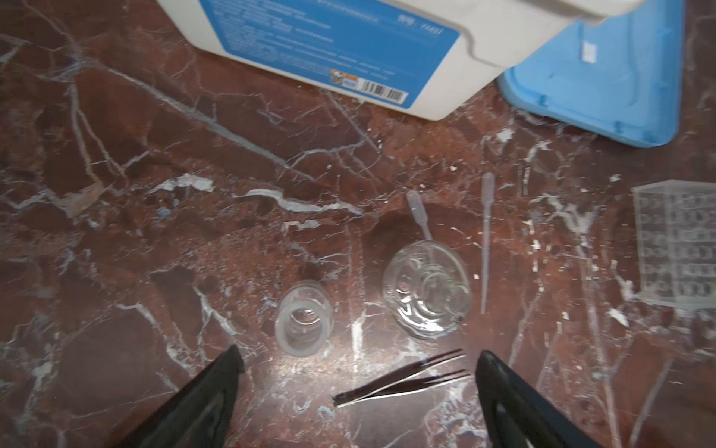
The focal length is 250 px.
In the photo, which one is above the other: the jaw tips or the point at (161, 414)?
the jaw tips
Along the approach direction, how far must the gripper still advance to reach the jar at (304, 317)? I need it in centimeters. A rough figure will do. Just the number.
7
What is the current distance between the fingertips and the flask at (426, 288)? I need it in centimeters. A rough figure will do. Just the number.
12
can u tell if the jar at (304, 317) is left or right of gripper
left
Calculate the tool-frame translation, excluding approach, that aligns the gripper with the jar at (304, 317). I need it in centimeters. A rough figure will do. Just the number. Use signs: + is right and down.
(-3, 4)
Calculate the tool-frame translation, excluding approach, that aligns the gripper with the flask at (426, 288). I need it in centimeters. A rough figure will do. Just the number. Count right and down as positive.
(6, 4)
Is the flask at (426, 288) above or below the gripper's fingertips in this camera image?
above
